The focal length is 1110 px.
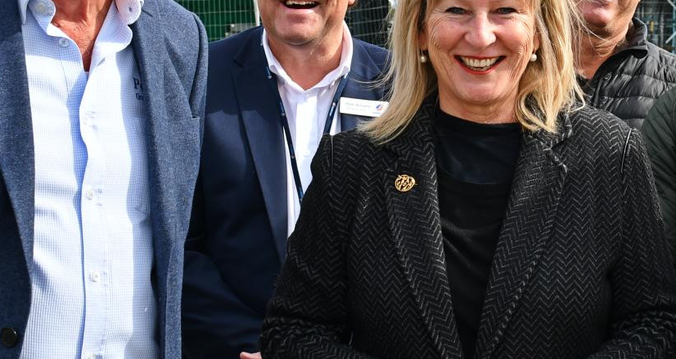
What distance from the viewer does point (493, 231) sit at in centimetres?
253

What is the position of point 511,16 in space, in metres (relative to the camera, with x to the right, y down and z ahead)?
(0.41, -0.38, 2.58)

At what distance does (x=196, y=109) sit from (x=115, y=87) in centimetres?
30

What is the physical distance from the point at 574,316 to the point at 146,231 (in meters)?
0.98

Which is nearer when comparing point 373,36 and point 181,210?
point 181,210

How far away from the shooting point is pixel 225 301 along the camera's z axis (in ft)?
10.4

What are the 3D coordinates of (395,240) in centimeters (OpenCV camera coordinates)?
(13, 14, 254)

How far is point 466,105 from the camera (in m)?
2.65

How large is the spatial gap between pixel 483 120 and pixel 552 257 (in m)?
0.38

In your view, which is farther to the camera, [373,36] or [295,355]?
[373,36]

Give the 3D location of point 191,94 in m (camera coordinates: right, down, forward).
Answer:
(-0.36, -0.22, 2.89)

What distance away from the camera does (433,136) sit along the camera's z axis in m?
2.66

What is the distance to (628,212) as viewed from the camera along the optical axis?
8.38 feet

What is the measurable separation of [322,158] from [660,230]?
83 cm

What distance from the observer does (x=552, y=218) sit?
249cm

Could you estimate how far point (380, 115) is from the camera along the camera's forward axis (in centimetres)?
275

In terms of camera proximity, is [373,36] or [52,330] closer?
[52,330]

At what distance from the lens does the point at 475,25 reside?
8.39ft

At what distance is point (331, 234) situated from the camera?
2633mm

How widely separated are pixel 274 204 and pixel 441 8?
3.05 feet

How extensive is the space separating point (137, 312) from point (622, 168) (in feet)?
3.77
